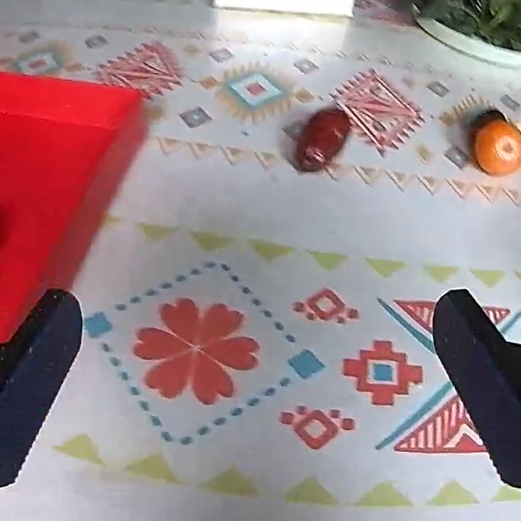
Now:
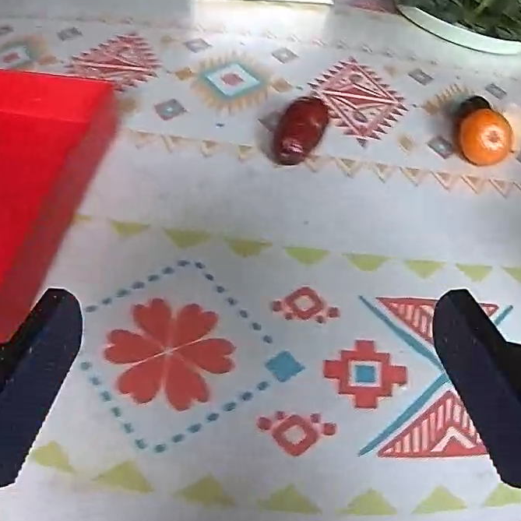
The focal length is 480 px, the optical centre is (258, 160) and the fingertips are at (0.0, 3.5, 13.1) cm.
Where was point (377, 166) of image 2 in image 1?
[395, 175]
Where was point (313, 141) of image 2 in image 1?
[334, 150]
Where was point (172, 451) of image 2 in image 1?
[198, 443]
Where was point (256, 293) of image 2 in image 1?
[279, 294]
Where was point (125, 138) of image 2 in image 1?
[153, 144]
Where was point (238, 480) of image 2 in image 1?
[261, 472]
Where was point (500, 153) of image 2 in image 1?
[514, 163]
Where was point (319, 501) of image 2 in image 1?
[338, 493]
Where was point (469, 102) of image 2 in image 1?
[484, 114]
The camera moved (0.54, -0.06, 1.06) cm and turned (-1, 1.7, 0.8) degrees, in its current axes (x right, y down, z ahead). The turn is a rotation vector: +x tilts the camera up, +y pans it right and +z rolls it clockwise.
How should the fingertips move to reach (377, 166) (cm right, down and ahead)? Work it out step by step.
Match in image 1: (395, 175)
Lens distortion: small
Without the rotation = (395, 175) rotated by (1, -1.7, -0.8) degrees = (380, 165)
Parallax in x = 380 - 377 = 3 px, too small to triangulate
Depth by eye ~ 28.9 cm
Right of the camera = (x - centre x) * depth / focal length = (377 - 258) * 28.9 / 480 = 7.2 cm
Down from the camera = (y - centre y) * depth / focal length = (166 - 160) * 28.9 / 480 = 0.4 cm
From the fingertips = (right, down, depth) - fingertips = (7.2, 0.4, 28.9) - (0.0, 3.5, 13.1) = (7.2, -3.1, 15.8) cm
If I closed now, would that point be between the fingertips? no
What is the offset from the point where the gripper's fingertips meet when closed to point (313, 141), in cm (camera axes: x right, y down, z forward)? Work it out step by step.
Match in image 1: (334, 150)
Lens distortion: small
Without the rotation = (334, 150) rotated by (1, -1.7, -0.8) degrees = (319, 141)
Parallax in x = 319 - 313 = 6 px, too small to triangulate
Depth by eye ~ 27.0 cm
Right of the camera = (x - centre x) * depth / focal length = (313 - 258) * 27.0 / 480 = 3.1 cm
Down from the camera = (y - centre y) * depth / focal length = (141 - 160) * 27.0 / 480 = -1.1 cm
From the fingertips = (right, down, depth) - fingertips = (3.1, -1.1, 27.0) - (0.0, 3.5, 13.1) = (3.1, -4.6, 13.9) cm
If I closed now, would that point be between the fingertips? no
